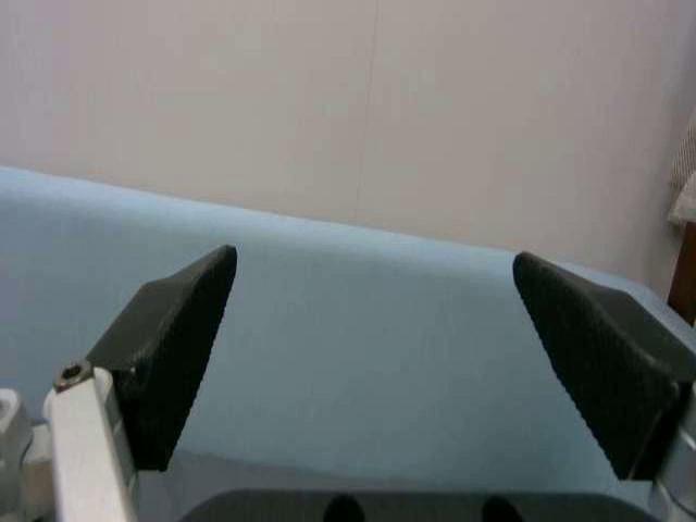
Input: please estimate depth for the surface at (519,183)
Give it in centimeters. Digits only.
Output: 79.6
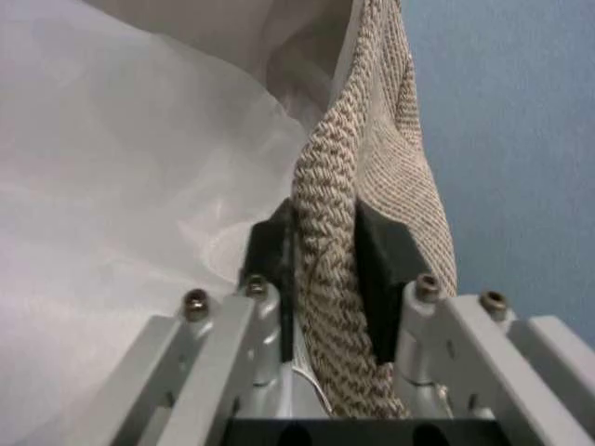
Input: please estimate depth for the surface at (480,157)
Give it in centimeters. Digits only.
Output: 37.7
